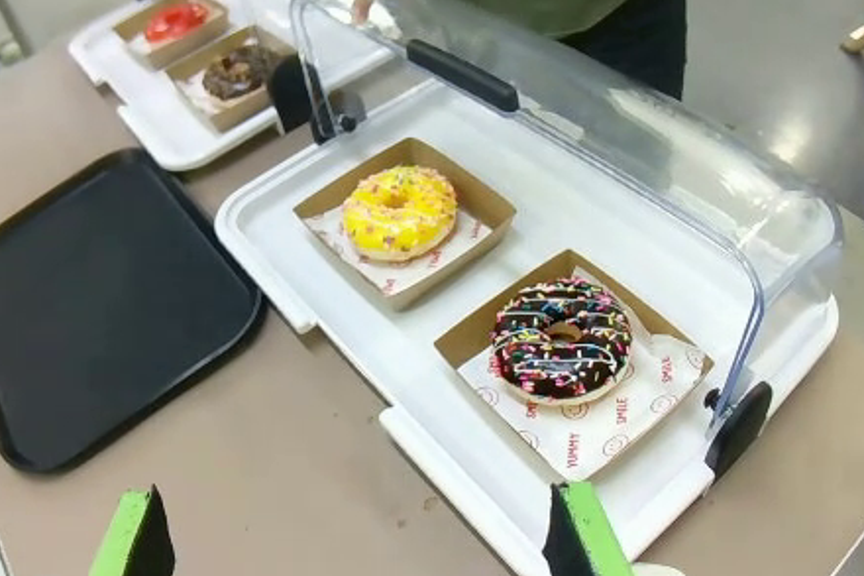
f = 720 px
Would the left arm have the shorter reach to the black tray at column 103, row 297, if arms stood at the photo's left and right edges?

yes

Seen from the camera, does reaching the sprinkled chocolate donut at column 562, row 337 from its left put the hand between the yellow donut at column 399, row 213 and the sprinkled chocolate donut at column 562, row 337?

yes

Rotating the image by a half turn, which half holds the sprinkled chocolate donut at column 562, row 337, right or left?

left

